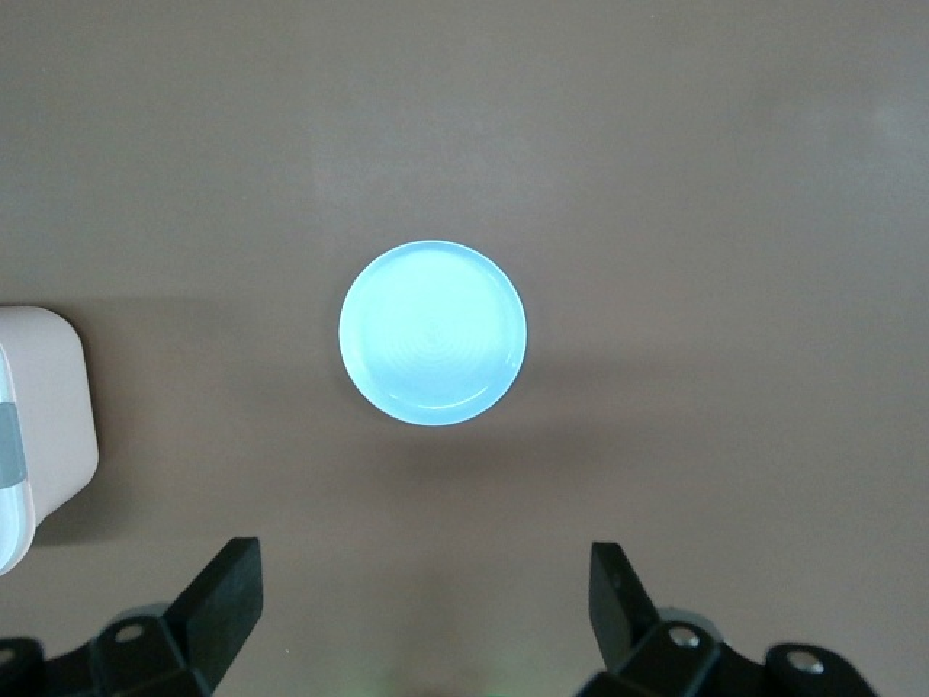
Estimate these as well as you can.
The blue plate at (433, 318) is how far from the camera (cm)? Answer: 56.8
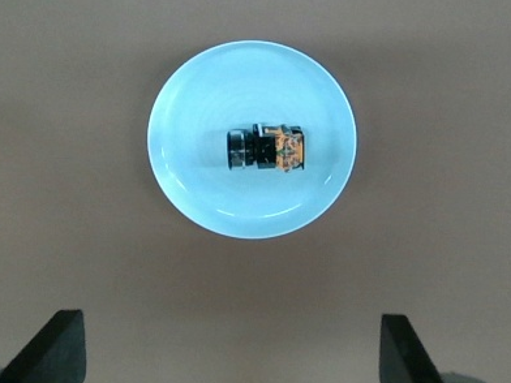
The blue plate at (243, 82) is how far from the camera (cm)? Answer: 44.7
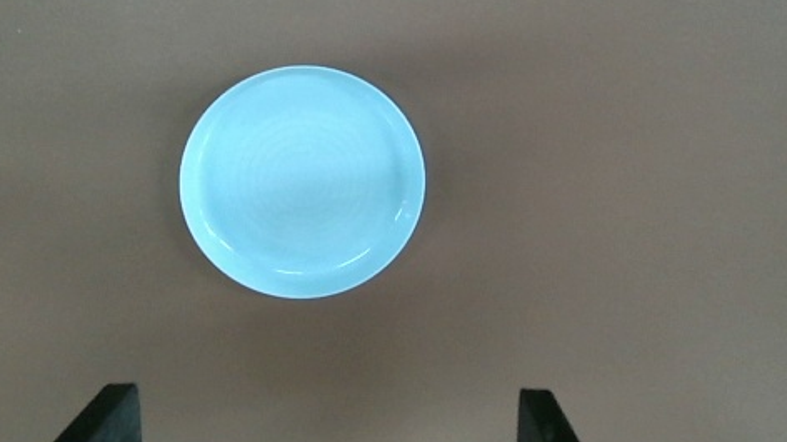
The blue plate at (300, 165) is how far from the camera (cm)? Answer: 50.1
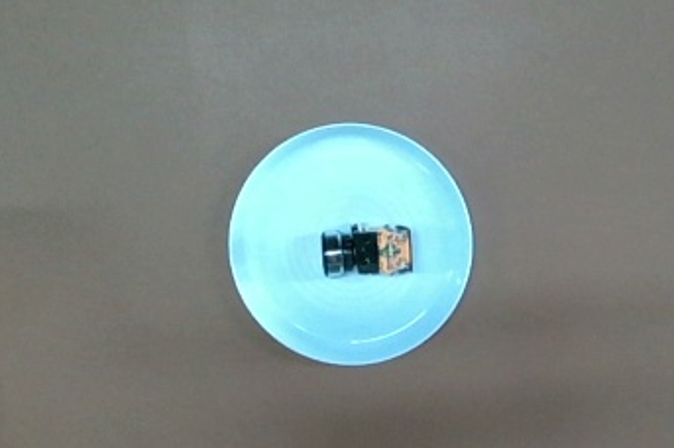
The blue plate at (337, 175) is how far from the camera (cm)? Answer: 58.4
